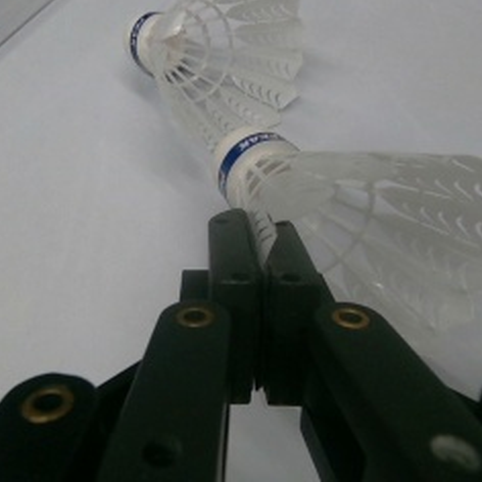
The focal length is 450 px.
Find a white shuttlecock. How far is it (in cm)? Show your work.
Position in the image: (217, 47)
Endpoints: (146, 70), (297, 70)
Apparent span = 297 - 146 = 151 px
Physical span ≈ 6.5 cm
Distance from the camera = focal length · physical span / apparent span = 450 · 6.5 / 151 = 19.4 cm
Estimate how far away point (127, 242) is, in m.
0.172
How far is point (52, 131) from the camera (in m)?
0.209
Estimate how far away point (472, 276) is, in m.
0.117
